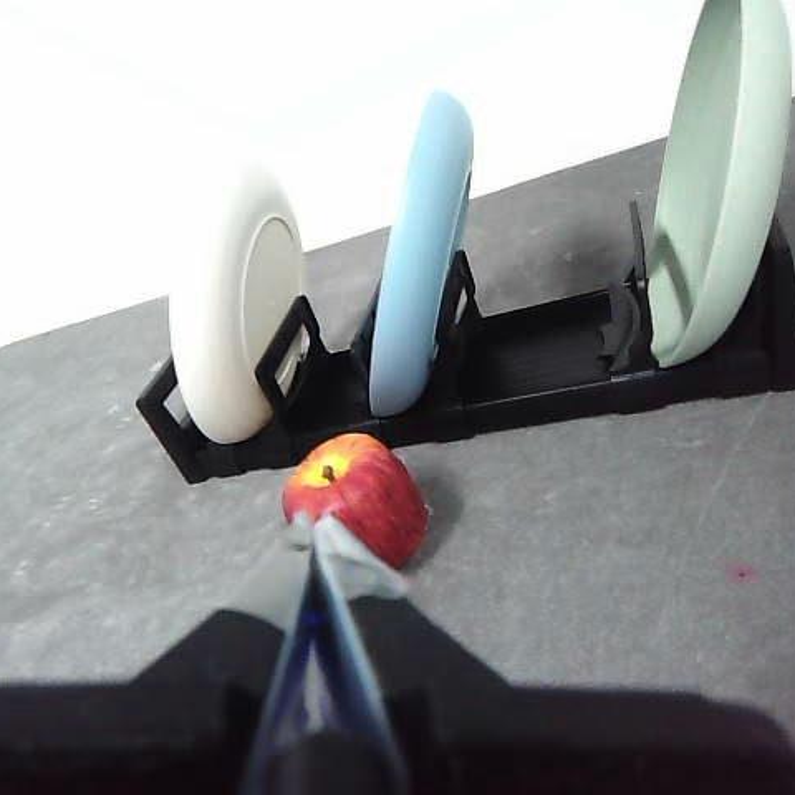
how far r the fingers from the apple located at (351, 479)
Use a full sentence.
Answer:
The apple located at (351, 479) is located 23.7 cm from the end effector's fingertips.
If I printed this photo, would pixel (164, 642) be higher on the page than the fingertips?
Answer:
No.
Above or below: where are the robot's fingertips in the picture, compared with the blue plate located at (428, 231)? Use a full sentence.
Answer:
In the picture, the robot's fingertips are below the blue plate located at (428, 231).
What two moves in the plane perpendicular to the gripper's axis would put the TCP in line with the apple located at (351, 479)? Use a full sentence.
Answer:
The alignment correction needed for the apple located at (351, 479) in the gripper's own frame is 1.9 cm to the right and 10.0 cm down.
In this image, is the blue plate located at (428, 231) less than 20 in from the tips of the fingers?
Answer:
Yes.
